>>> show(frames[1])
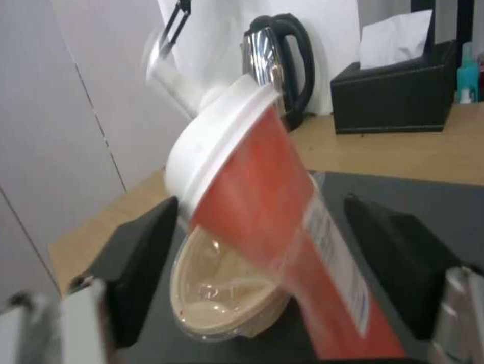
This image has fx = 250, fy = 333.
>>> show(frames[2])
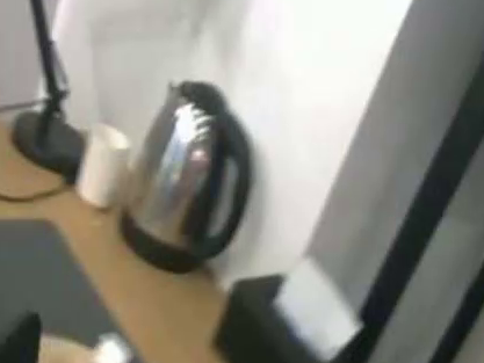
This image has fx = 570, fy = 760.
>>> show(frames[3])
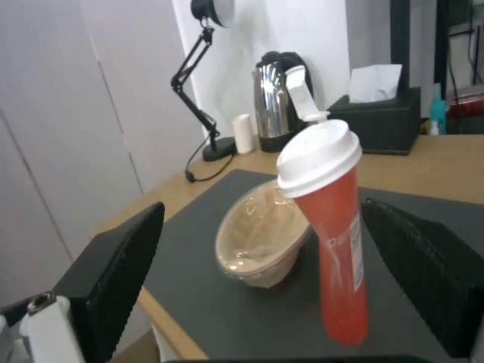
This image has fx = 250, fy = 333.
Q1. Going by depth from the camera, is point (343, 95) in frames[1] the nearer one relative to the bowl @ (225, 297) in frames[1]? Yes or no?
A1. no

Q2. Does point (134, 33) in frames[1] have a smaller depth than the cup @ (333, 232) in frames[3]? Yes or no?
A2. no

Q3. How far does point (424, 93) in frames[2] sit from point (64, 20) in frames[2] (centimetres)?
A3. 91.1 cm

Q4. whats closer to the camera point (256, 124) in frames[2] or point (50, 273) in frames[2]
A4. point (50, 273) in frames[2]

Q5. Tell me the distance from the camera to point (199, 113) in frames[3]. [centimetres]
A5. 99.0 cm

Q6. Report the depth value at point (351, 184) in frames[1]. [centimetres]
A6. 41.3 cm

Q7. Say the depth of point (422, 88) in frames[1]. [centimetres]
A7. 44.2 cm

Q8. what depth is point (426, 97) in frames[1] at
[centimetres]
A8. 44.5 cm

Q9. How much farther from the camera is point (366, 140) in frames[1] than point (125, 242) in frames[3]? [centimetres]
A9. 42.7 cm

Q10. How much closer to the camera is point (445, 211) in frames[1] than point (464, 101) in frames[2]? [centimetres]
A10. 55.8 cm

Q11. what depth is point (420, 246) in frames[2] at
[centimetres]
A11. 90.8 cm

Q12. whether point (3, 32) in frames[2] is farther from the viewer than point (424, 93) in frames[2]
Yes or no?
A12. yes

